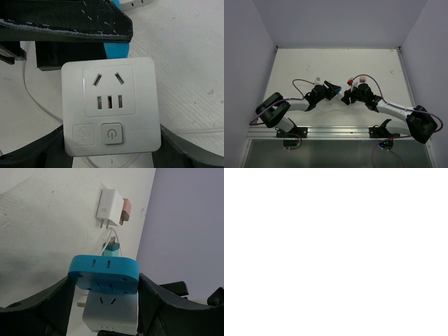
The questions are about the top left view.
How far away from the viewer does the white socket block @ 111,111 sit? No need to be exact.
0.11 m
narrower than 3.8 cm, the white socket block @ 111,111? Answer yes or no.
no
